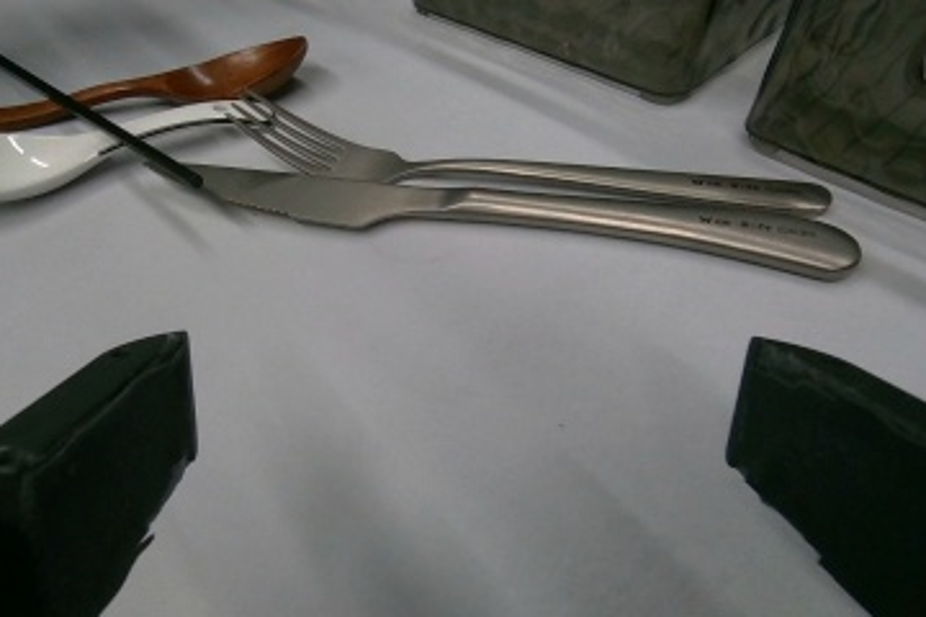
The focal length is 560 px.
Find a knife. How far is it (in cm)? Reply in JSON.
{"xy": [796, 245], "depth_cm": 14.7}
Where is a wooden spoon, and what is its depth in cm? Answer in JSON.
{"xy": [253, 70], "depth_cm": 23.2}
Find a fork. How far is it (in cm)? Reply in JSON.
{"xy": [315, 150], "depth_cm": 20.7}
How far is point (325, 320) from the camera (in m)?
0.16
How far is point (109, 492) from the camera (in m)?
0.06
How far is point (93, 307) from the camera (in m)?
0.18
